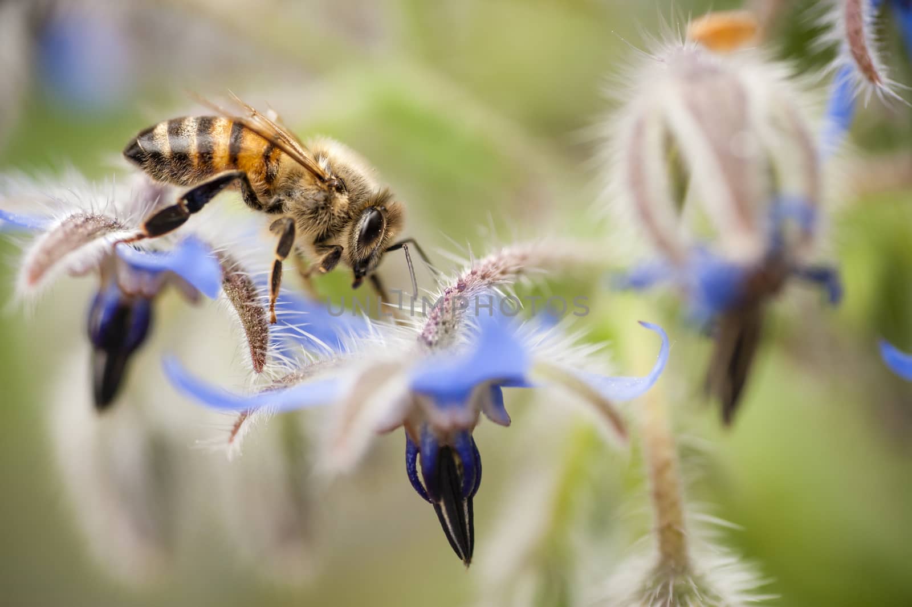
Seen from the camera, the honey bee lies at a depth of 7.7 centimetres.
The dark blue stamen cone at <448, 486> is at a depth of 6.4 centimetres.
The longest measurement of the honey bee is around 1.6 centimetres.
